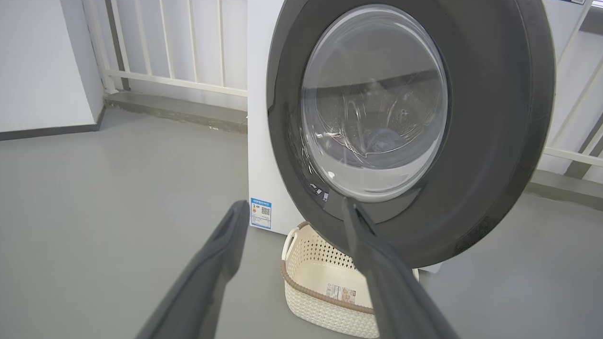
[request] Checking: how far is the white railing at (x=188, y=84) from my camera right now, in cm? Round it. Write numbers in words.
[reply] One hundred thirty-five centimetres
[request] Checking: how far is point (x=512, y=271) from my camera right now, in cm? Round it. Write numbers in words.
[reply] Sixty-nine centimetres
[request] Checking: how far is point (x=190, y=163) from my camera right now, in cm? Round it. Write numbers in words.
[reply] One hundred five centimetres
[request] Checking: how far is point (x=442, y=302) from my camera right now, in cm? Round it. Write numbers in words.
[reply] Fifty-seven centimetres
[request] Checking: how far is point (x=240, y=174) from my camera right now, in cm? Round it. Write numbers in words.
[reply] One hundred one centimetres
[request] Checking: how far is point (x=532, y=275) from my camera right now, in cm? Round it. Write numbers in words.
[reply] Sixty-eight centimetres
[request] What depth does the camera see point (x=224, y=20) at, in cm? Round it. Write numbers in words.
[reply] One hundred thirteen centimetres
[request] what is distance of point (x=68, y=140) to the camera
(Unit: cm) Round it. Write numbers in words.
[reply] One hundred fourteen centimetres
